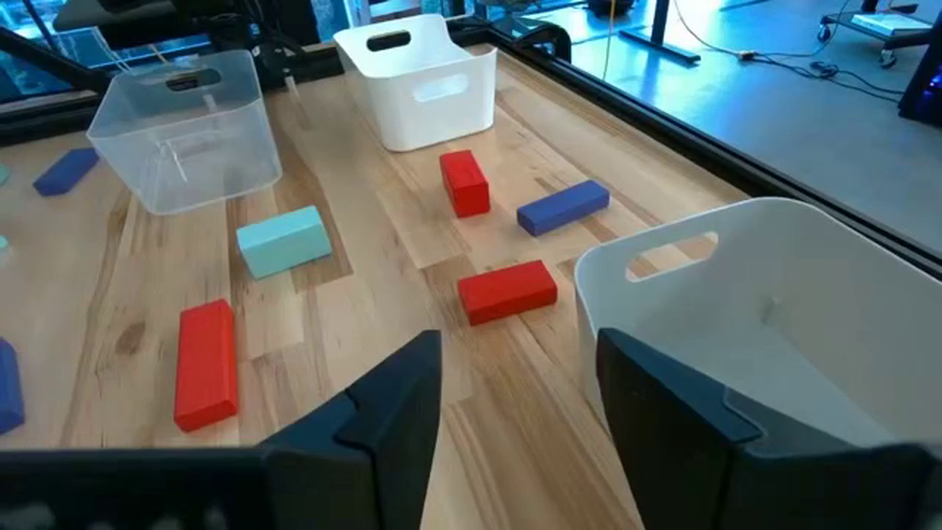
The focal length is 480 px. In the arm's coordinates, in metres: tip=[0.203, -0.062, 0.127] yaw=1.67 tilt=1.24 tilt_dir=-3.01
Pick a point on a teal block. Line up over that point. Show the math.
Teal block: at (283, 242)
Going straight down, the gripper lands: below the picture
Error right in the picture ≈ -0.166 m
Error up in the picture ≈ 0.208 m
Picture right, in the arm's axes = (cos(yaw), sin(yaw)) = (cos(1.67), sin(1.67)) = (-0.099, 0.995)
Picture up, in the arm's axes = (-sin(yaw), cos(yaw)) = (-0.995, -0.099)
Move = error right × picture right + error up × picture up = -0.166 × (-0.099, 0.995) + 0.208 × (-0.995, -0.099) = (-0.191, -0.186) m
New position = tip + move = (0.203, -0.062) + (-0.191, -0.186) = (0.012, -0.248) m
Length of the move = √((-0.191)² + (-0.186)²) = 0.267 m
Lined up to begin with (within 0.02 m)? 0.267 ≥ 0.02, so no
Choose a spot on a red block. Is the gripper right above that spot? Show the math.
Red block: at (515, 289)
Going straight down, the gripper lands: below the picture
Error right in the picture ≈ 0.003 m
Error up in the picture ≈ 0.158 m
Picture right, in the arm's axes = (cos(yaw), sin(yaw)) = (cos(1.67), sin(1.67)) = (-0.099, 0.995)
Picture up, in the arm's axes = (-sin(yaw), cos(yaw)) = (-0.995, -0.099)
Move = error right × picture right + error up × picture up = 0.003 × (-0.099, 0.995) + 0.158 × (-0.995, -0.099) = (-0.158, -0.013) m
New position = tip + move = (0.203, -0.062) + (-0.158, -0.013) = (0.045, -0.075) m
Length of the move = √((-0.158)² + (-0.013)²) = 0.159 m
Lined up (within 0.02 m)? 0.159 ≥ 0.02, so no
